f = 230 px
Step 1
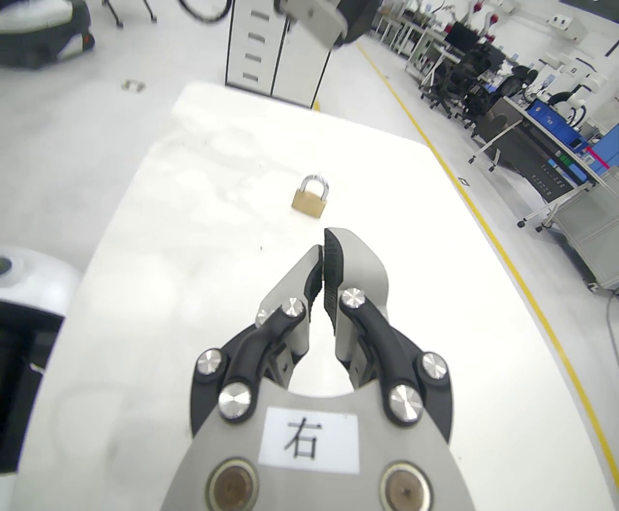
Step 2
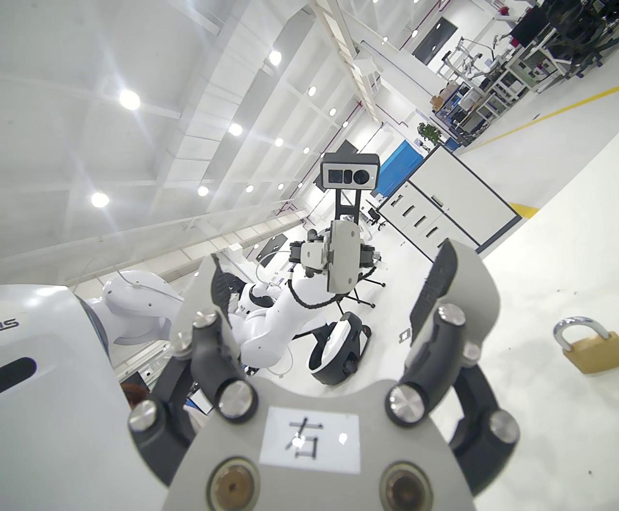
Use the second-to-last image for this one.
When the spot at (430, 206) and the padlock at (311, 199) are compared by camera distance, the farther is the spot at (430, 206).
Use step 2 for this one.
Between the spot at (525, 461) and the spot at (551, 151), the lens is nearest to the spot at (525, 461).
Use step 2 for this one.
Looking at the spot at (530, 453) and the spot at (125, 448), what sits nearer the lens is the spot at (530, 453).
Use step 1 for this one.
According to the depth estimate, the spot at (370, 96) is 3.06 m from the camera.
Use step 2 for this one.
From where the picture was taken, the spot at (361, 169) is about 0.26 m away.
